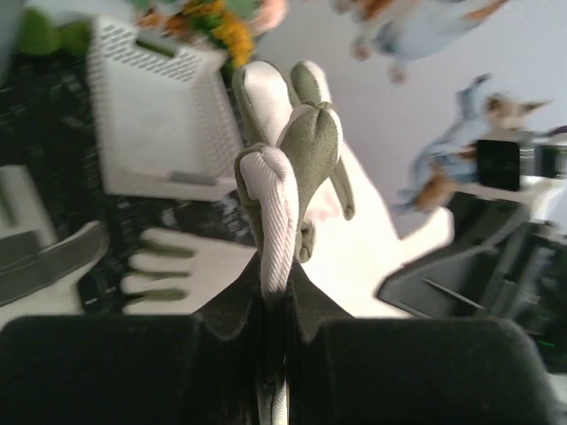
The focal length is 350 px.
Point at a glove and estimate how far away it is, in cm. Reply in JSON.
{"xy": [180, 269], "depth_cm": 50.5}
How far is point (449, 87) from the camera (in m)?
0.664
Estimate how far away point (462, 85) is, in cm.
65.0
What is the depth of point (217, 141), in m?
0.633
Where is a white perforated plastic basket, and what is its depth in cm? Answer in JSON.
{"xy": [168, 139], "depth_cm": 60.7}
